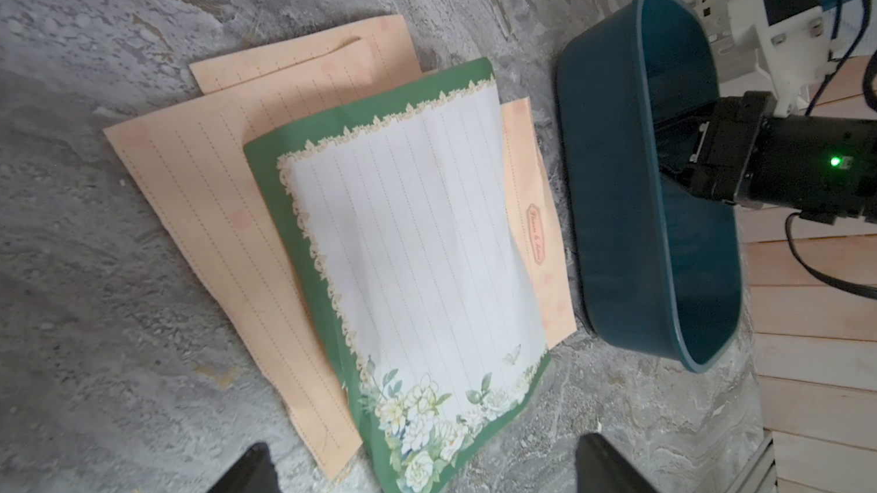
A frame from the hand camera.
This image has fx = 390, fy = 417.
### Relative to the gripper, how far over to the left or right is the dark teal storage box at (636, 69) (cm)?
Right by 12.2 centimetres.

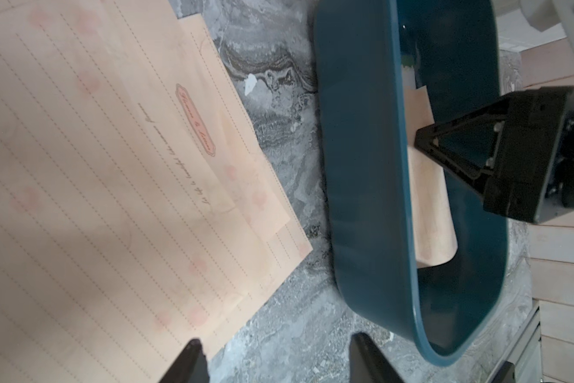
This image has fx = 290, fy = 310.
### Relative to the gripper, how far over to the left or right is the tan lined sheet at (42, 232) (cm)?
Left by 8.6 centimetres.

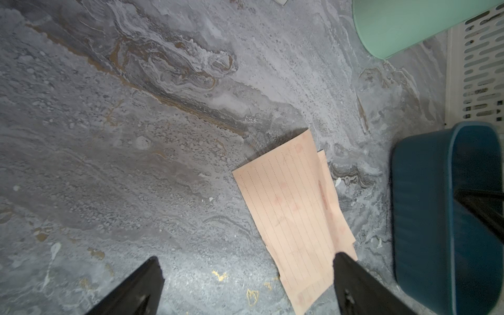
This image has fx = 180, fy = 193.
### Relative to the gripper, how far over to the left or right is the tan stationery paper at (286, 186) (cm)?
Right by 4.1 centimetres.

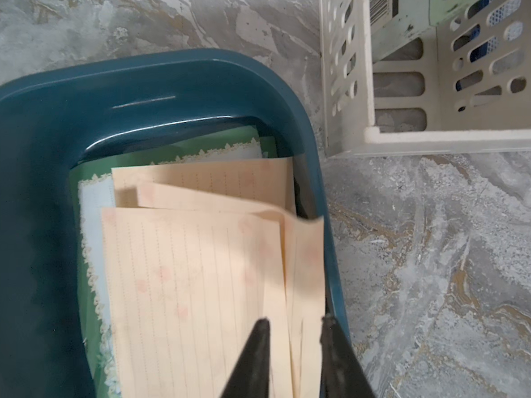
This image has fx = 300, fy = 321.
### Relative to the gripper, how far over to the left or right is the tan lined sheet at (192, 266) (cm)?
Left by 5.9 centimetres.

